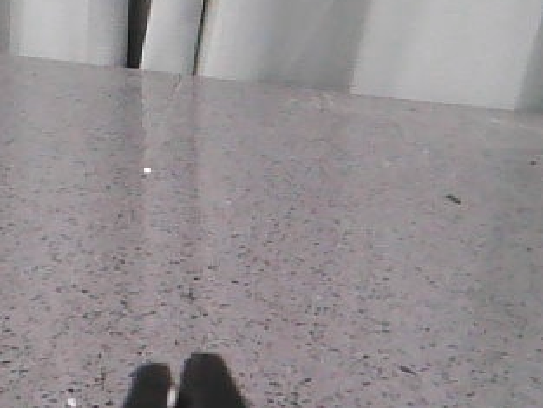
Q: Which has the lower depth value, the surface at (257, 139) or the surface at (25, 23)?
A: surface at (257, 139)
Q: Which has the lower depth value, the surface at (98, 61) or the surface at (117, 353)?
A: surface at (117, 353)
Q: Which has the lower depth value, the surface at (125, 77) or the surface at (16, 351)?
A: surface at (16, 351)
